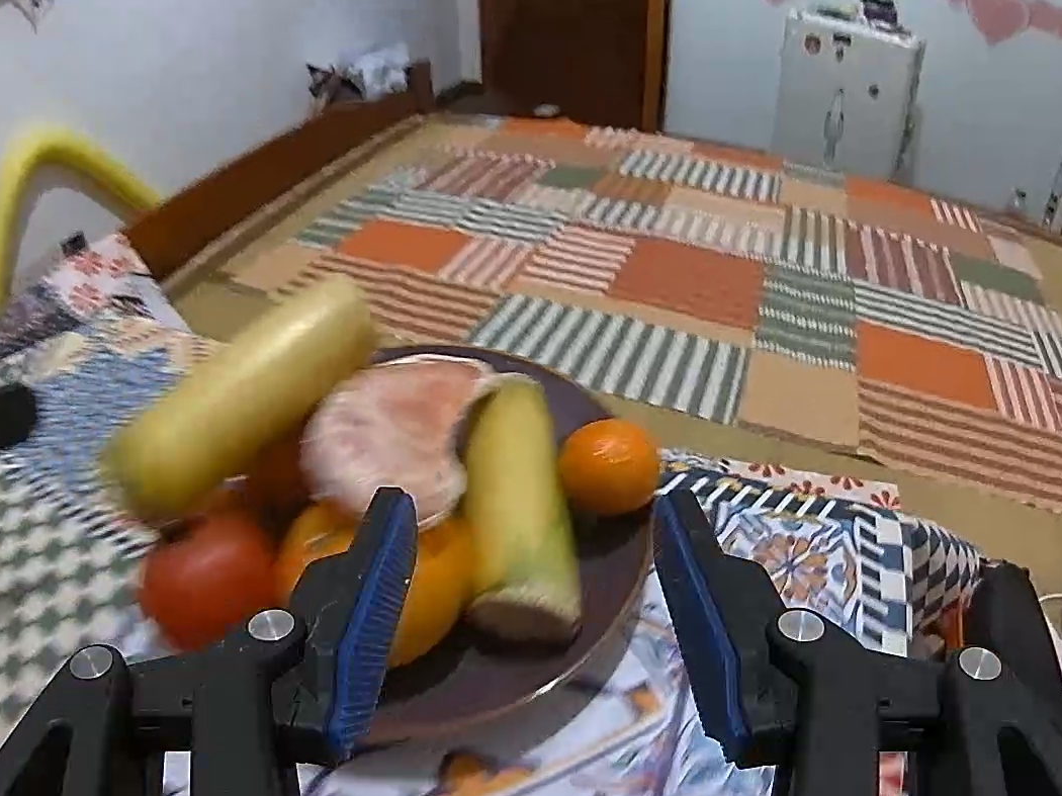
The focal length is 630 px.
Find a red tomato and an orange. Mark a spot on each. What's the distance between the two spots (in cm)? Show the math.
Red tomato: at (207, 581), depth ≈ 15.6 cm
Orange: at (607, 462), depth ≈ 21.2 cm
Offset across the image ≈ 12.3 cm
Depth offset = 21.2 − 15.6 = 5.6 cm
Total distance = √(offset across the image² + depth offset²) = √(12.3² + 5.6²) = 13.5 cm
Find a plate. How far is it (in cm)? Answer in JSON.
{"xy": [472, 677], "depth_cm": 17.8}
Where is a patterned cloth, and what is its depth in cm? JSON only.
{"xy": [719, 284], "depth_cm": 75.0}
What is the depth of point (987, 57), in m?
1.363
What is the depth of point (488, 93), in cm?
274.7
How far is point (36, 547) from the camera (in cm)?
22.5
